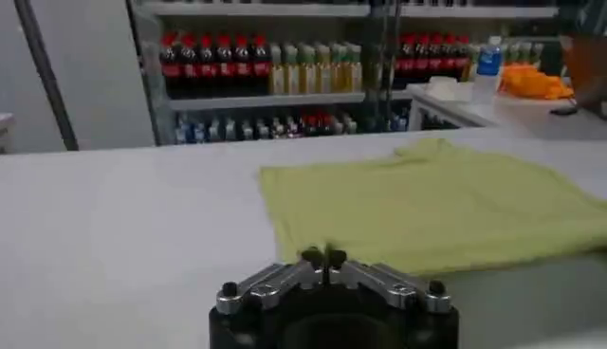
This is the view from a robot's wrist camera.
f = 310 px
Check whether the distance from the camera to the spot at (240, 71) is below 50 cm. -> No.
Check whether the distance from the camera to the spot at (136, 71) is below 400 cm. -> Yes.
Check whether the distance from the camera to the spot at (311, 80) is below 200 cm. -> Yes.
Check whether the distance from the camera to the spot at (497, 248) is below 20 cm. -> No.
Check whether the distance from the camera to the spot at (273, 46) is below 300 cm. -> Yes.
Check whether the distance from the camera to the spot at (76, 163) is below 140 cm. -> Yes.
